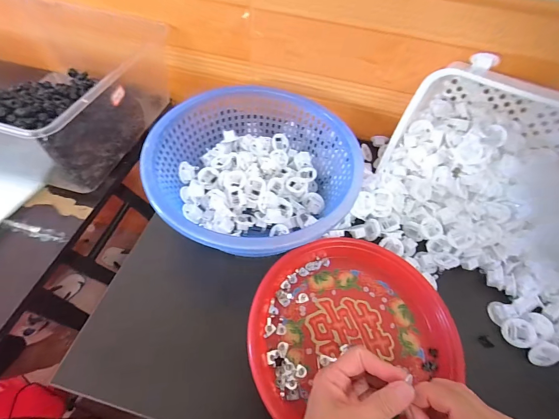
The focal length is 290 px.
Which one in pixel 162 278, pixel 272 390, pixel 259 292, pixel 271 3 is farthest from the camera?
pixel 271 3

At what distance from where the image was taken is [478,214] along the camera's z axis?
41.4cm

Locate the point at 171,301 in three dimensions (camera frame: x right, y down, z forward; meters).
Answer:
(-0.148, 0.126, 0.393)

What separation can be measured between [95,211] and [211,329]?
0.826 feet

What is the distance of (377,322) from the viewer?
36.3cm

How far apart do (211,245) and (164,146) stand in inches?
6.55

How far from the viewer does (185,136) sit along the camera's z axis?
1.430 feet

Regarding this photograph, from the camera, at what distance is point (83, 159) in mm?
447

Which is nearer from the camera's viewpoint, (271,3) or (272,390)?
(272,390)

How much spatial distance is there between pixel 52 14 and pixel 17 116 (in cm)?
26.1

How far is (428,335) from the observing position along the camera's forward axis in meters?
0.363

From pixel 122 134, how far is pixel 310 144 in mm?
316

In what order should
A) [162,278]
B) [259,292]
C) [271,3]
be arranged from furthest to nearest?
[271,3] → [162,278] → [259,292]

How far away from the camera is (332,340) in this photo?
1.141 ft

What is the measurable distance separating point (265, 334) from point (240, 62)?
449mm

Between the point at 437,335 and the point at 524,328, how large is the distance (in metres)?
0.108

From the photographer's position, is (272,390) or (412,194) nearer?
(272,390)

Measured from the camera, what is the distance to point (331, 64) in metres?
0.492

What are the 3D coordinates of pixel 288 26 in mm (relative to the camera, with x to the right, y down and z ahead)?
(15, -289, 455)

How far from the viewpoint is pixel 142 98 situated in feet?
1.838

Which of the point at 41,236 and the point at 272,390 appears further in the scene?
the point at 41,236

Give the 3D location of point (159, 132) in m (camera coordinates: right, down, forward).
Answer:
(-0.158, -0.102, 0.381)

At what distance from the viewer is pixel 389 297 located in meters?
0.383
